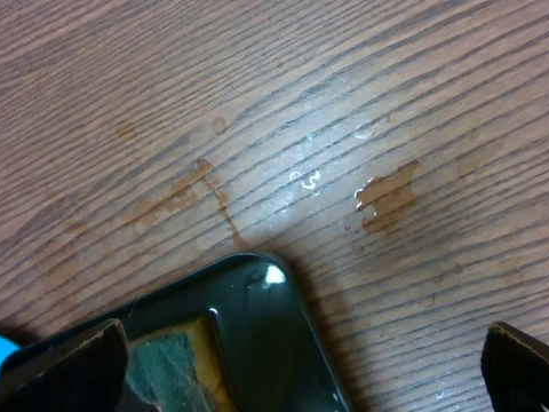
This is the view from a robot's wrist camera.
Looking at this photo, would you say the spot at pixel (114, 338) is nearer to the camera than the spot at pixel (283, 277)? yes
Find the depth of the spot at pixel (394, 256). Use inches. 8.2
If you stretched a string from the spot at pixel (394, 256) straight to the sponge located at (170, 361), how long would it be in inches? 5.4
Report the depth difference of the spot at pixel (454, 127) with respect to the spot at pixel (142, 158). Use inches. -1.7
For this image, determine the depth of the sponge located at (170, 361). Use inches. 8.3
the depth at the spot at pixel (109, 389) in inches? 3.6
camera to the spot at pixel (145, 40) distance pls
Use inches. 9.2
